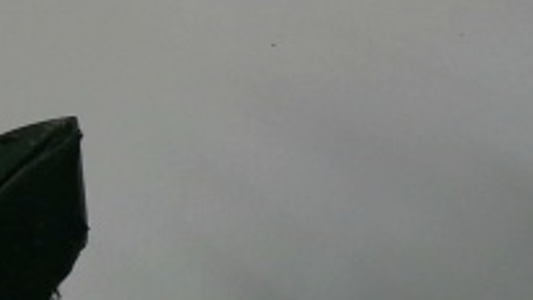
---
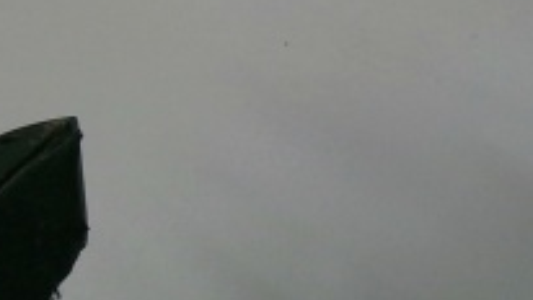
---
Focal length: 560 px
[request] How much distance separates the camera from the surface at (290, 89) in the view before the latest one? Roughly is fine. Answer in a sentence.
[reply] Seen from the camera, the surface at (290, 89) in the view before the latest one lies at a depth of 8 inches.
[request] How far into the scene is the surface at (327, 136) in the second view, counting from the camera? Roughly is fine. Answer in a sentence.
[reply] From the lens, the surface at (327, 136) in the second view is about 7 inches away.
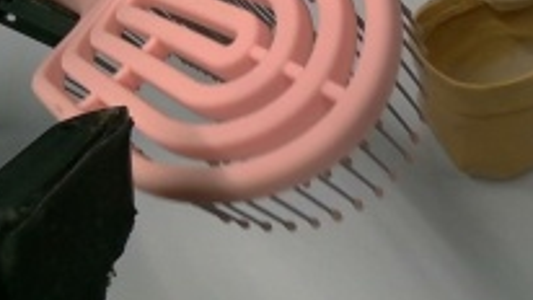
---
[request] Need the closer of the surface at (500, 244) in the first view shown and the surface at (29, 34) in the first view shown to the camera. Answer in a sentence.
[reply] Comparing the surface at (500, 244) in the first view shown and the surface at (29, 34) in the first view shown, the smaller distance from the camera belongs to the surface at (500, 244) in the first view shown.
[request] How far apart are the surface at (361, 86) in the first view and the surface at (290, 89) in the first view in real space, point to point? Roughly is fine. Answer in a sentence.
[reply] A straight line from the surface at (361, 86) in the first view to the surface at (290, 89) in the first view would be 1 inch long.
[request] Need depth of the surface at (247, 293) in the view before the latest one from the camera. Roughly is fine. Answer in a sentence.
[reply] The photo places the surface at (247, 293) in the view before the latest one at a depth of 6 inches.
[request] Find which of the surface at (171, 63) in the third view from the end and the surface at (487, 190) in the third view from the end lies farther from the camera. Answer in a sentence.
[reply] Of the surface at (171, 63) in the third view from the end and the surface at (487, 190) in the third view from the end, the more remote from the camera is the surface at (171, 63) in the third view from the end.
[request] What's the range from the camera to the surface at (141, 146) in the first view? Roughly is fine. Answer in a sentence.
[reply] The estimated depth of the surface at (141, 146) in the first view from the camera is 8 inches.
